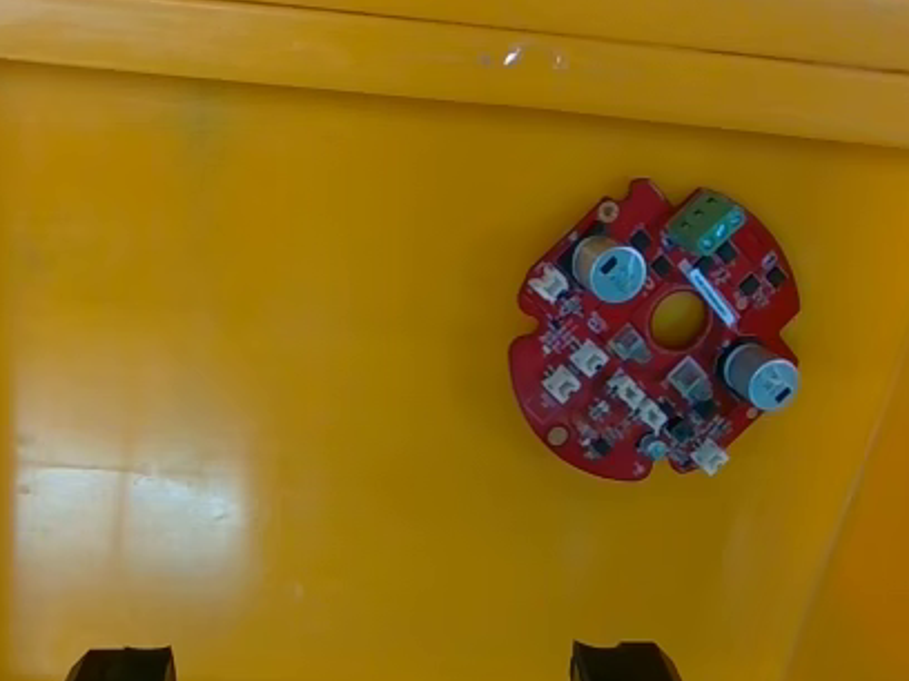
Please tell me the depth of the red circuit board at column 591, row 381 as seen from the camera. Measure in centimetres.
25.7 cm.
